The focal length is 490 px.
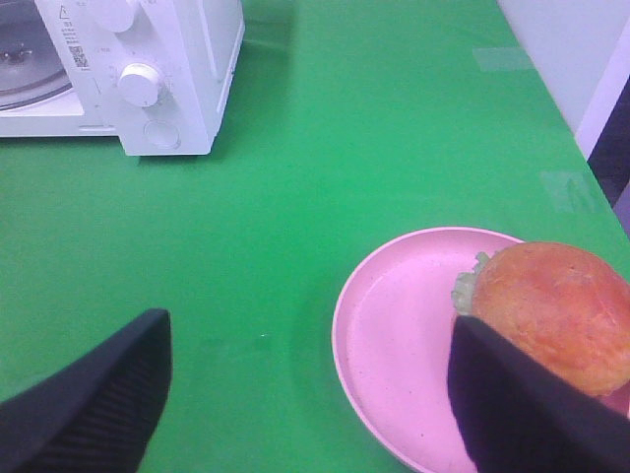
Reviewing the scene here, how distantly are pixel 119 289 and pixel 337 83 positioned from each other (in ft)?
1.099

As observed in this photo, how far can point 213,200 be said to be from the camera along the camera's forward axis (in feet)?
1.472

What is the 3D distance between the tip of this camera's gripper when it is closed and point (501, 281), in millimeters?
174

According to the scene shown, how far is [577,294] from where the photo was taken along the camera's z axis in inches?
9.77

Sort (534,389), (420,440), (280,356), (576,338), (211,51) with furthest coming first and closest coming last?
1. (211,51)
2. (280,356)
3. (420,440)
4. (576,338)
5. (534,389)

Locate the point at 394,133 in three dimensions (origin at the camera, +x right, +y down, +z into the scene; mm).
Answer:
(80, -88, 506)

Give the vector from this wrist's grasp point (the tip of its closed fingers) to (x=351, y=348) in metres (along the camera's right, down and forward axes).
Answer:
(0.024, 0.056, 0.214)

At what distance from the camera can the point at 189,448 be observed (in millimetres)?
305

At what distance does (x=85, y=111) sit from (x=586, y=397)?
484 millimetres

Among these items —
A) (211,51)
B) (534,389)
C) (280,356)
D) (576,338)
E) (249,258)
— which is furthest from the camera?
(211,51)

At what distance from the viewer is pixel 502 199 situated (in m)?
0.437

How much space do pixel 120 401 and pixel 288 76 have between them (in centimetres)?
54.2

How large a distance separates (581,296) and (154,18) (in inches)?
13.94

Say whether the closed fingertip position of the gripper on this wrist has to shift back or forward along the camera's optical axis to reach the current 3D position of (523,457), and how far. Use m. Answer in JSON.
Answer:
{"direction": "back", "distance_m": 0.026}

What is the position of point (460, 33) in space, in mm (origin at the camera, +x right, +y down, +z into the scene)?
(185, -239, 636)

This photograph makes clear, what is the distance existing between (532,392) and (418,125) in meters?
0.448

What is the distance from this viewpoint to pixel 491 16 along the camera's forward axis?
2.171 feet

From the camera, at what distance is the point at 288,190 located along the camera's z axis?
1.493 feet

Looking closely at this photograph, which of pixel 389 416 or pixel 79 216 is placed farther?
pixel 79 216

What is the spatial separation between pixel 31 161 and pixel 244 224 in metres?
0.240

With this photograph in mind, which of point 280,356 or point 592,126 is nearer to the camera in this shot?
point 280,356

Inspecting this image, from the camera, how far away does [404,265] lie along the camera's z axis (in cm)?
36.9

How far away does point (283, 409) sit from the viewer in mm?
319

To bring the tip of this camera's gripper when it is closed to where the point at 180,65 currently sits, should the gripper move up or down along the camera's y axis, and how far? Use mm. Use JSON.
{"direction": "up", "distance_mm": 162}

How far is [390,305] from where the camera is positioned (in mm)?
353

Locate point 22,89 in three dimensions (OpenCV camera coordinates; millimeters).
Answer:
(-279, -124, 472)

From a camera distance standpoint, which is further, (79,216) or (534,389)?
(79,216)
